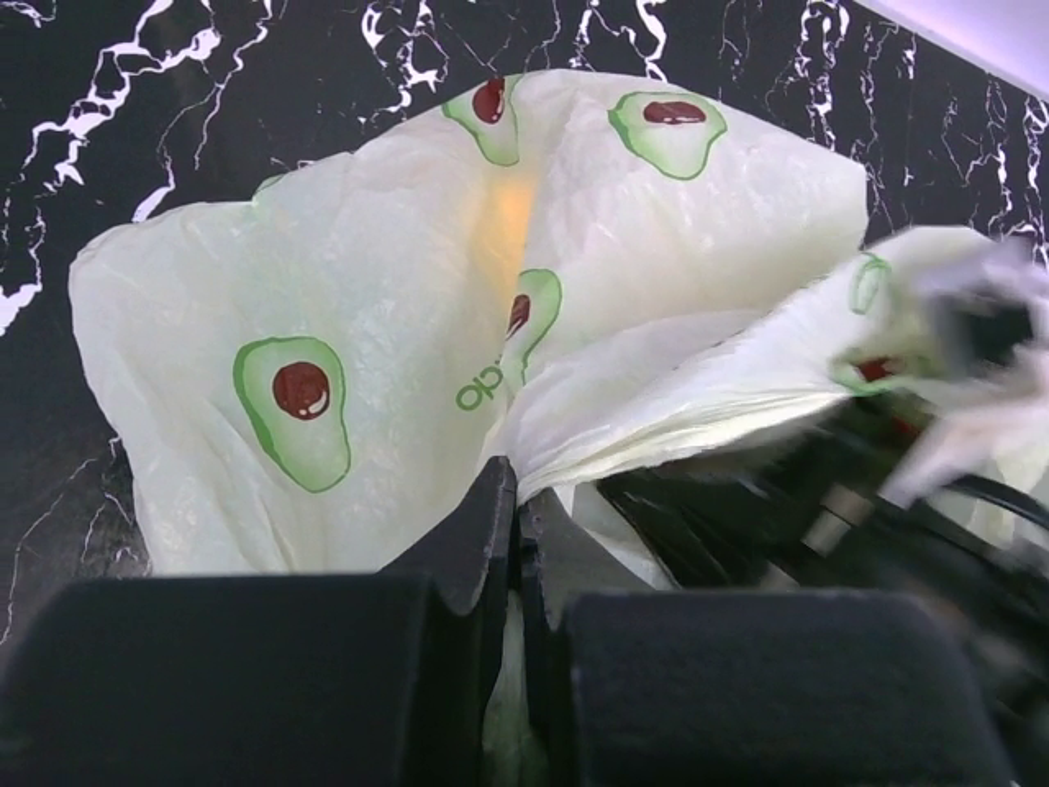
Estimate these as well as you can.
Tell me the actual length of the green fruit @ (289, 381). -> Approximately 0.069 m
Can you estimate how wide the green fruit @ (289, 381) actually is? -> Approximately 0.042 m
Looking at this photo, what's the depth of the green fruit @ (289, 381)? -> Approximately 0.304 m
